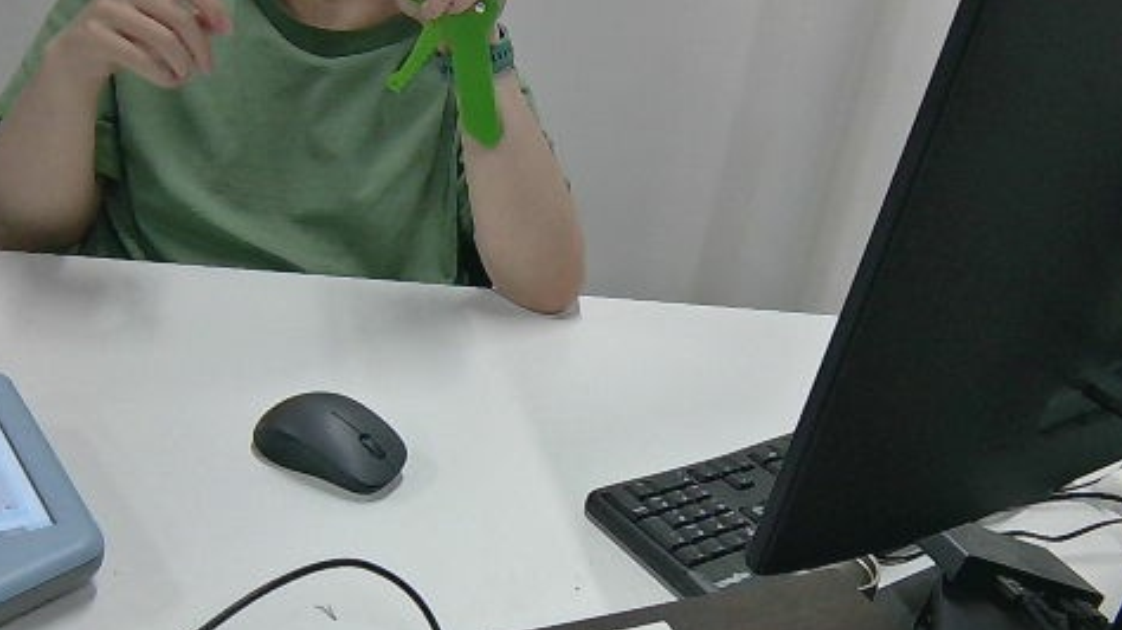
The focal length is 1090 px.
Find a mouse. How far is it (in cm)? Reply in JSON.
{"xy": [330, 439], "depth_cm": 73.3}
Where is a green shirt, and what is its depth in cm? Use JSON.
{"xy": [282, 162], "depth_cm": 101.2}
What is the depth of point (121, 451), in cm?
71.8
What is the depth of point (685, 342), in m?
1.052
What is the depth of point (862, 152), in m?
2.073
